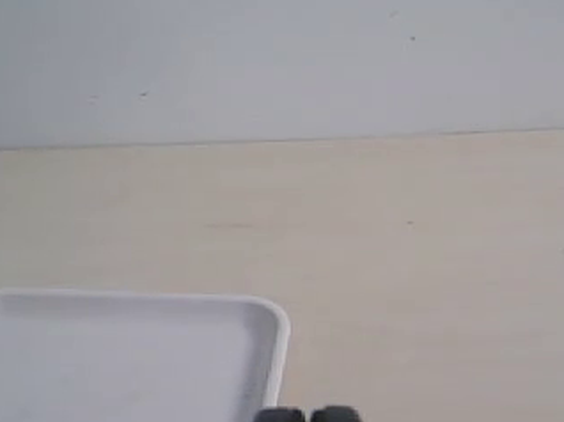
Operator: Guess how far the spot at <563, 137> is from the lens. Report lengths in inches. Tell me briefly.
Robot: Depth: 26.8 inches.
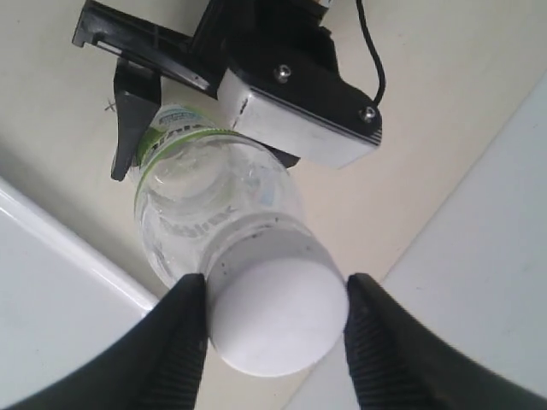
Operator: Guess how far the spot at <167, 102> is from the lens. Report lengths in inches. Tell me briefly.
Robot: Depth: 12.0 inches.
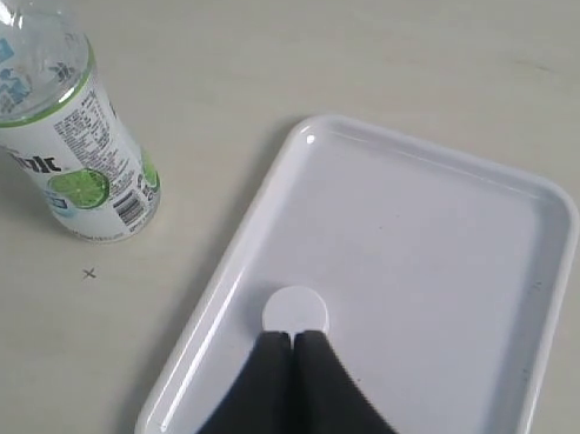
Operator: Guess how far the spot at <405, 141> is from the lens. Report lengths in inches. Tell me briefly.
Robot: Depth: 15.6 inches.
